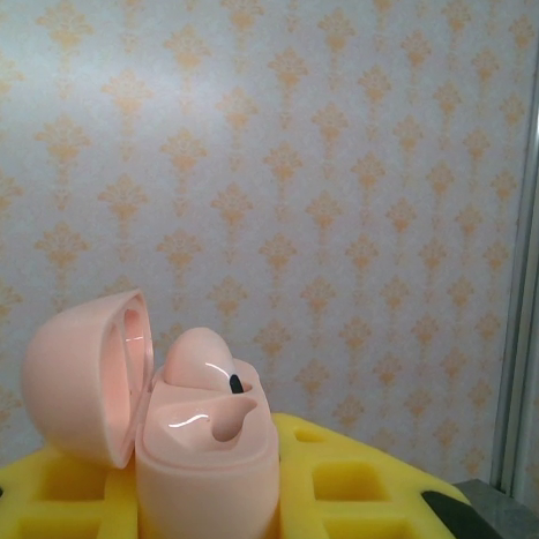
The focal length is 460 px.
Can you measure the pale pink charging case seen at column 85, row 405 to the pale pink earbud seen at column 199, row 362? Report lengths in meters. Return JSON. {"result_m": 0.028}
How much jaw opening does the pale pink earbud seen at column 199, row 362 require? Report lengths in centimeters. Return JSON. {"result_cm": 1.2}
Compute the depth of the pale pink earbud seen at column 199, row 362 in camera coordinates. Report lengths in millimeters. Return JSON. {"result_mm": 80}
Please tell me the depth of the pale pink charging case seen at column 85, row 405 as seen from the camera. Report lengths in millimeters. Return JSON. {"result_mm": 56}
